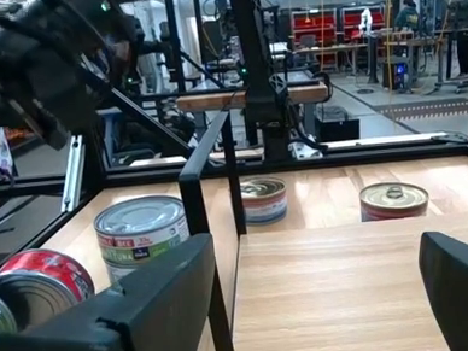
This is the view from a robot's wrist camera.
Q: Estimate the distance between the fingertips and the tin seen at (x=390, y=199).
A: 40.0 cm.
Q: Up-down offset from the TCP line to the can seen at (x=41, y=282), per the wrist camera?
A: Down 13.4 cm.
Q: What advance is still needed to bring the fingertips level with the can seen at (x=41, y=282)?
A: 18.0 cm.
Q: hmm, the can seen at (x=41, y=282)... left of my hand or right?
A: Left.
